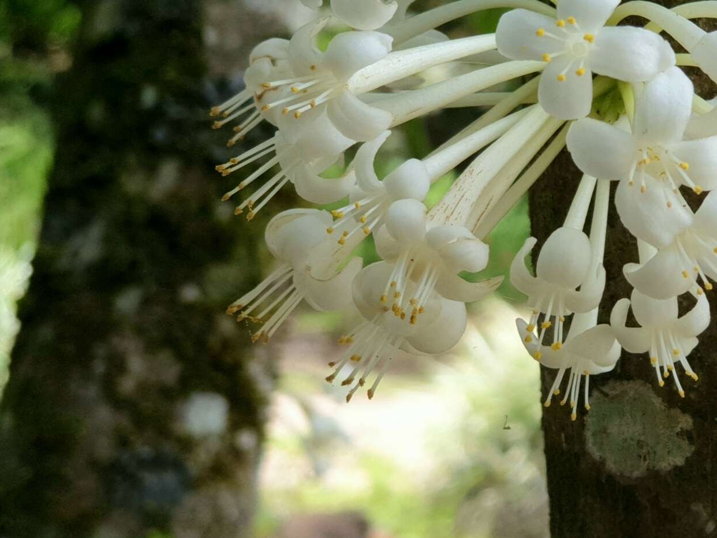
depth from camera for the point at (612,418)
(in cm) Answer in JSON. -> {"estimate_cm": 23.8}
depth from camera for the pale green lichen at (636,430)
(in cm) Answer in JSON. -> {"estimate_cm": 23.5}
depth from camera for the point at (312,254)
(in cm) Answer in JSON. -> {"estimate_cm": 21.4}
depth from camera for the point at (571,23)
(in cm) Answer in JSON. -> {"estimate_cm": 18.7}
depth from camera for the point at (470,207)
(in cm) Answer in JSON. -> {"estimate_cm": 21.1}
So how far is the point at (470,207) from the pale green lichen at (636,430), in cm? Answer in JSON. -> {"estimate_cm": 5.3}
